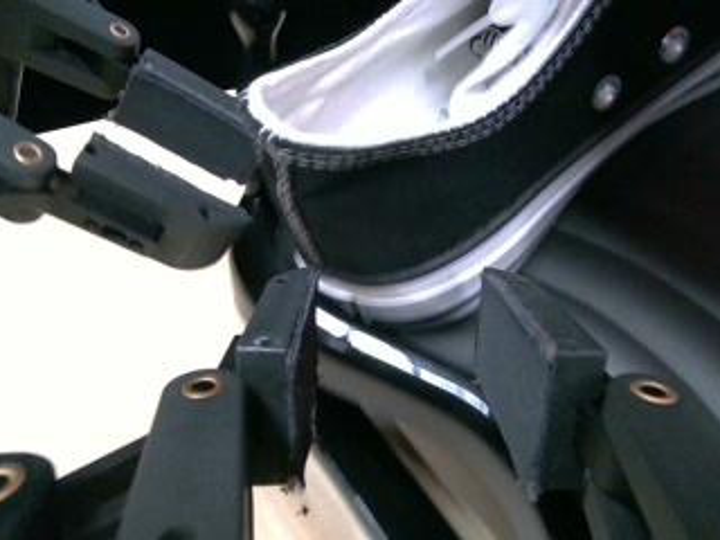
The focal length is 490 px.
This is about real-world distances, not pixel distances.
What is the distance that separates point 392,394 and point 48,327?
8.82 inches

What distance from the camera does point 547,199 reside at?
0.488 feet

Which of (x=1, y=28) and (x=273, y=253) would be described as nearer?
(x=1, y=28)

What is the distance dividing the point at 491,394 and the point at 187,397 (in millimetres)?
55

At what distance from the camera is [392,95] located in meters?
0.14

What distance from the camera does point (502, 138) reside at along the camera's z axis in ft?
0.42

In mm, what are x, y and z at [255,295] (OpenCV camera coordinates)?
(-36, 9, 166)

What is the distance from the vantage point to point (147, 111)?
0.439ft

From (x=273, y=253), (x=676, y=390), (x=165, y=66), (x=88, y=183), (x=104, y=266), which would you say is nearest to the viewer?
(x=676, y=390)

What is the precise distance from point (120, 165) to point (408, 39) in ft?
0.27

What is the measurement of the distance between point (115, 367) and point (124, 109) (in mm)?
163

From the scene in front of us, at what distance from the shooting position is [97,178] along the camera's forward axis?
10.8 cm

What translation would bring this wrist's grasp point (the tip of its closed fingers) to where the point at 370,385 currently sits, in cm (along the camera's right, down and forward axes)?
(-0.4, 2.6, 2.3)

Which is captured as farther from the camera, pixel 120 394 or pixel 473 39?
pixel 120 394

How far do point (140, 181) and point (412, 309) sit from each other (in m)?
0.08

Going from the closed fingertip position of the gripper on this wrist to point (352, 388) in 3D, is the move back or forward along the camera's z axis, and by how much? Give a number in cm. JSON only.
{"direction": "forward", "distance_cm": 2.7}

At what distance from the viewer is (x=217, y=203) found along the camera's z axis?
0.12 meters

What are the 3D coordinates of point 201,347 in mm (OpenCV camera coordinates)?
(-86, 42, 264)

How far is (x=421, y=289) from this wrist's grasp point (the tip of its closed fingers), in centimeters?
3.9

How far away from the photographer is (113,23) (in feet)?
0.43

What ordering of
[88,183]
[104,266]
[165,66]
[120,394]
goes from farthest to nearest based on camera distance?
[104,266] → [120,394] → [165,66] → [88,183]

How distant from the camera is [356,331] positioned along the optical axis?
14.3 cm

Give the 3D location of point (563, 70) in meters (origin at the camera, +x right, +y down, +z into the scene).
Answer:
(0.051, -0.050, 0.123)

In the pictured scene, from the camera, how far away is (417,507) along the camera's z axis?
205 millimetres

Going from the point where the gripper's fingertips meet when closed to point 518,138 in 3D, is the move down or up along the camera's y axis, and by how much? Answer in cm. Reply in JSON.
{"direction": "up", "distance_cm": 4.2}

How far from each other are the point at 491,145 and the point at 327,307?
6.6cm
